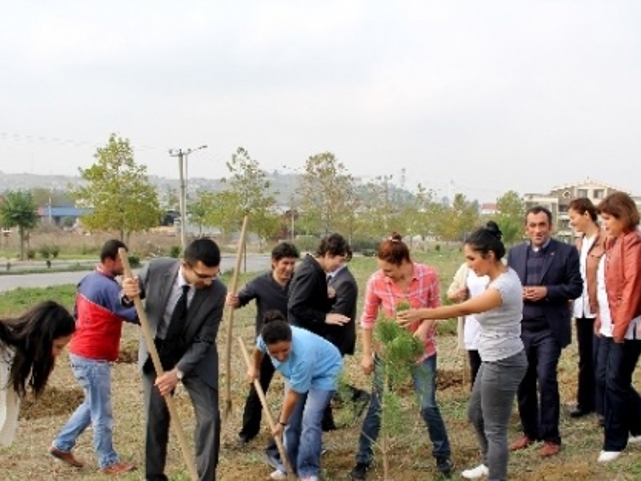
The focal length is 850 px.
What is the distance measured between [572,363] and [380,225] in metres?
34.4

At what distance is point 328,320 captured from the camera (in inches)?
255

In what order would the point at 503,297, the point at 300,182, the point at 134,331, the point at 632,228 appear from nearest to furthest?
the point at 503,297 < the point at 632,228 < the point at 134,331 < the point at 300,182

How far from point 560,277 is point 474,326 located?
2.42 feet

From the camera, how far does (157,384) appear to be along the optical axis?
505cm

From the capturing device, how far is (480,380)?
16.9ft

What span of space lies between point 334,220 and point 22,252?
1600 cm

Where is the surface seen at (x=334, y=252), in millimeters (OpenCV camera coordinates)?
(106, 95, 6500)

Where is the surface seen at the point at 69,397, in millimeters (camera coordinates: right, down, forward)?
(-2641, 1653, 8909)

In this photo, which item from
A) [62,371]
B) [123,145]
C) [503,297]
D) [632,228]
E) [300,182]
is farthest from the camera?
[300,182]

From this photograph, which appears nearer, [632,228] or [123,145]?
[632,228]

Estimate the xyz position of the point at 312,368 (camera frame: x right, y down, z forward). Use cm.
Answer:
(-5, 83, 550)

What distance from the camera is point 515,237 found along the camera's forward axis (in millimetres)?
40611

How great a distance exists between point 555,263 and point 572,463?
4.54 feet

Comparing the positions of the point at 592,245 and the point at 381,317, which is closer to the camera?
the point at 381,317

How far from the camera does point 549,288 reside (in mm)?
5980

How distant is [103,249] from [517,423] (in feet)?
12.0

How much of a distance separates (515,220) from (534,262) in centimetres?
4307

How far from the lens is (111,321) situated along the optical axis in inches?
249

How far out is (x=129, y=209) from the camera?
27879 millimetres

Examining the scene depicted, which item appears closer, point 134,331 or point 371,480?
point 371,480

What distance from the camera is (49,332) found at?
4009 mm

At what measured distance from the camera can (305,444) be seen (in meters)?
5.59
